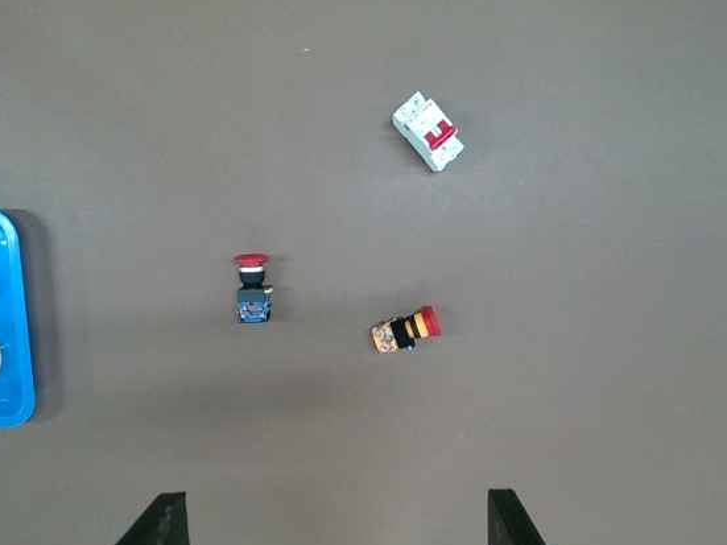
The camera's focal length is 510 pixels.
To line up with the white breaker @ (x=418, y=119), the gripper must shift right.
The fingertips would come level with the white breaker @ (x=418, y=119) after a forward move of 38.7 centimetres.
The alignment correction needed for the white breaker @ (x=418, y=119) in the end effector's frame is 6.3 centimetres to the right and 21.6 centimetres up.
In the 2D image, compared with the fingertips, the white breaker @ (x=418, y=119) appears higher.
